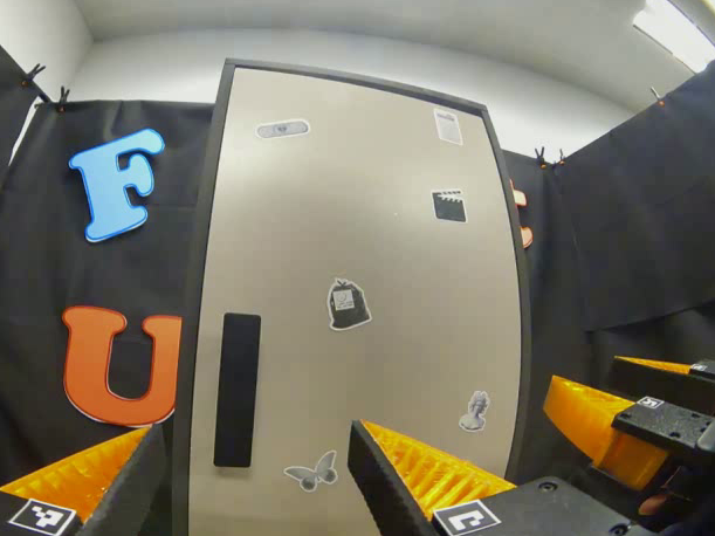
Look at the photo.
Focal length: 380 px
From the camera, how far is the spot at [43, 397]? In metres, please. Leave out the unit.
0.527

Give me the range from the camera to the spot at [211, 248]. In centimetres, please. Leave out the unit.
31.8

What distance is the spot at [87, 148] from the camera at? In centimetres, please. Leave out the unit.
75.2

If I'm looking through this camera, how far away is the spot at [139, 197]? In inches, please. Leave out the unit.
30.2

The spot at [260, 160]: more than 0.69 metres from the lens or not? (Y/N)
N

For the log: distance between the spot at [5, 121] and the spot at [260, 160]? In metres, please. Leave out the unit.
0.858

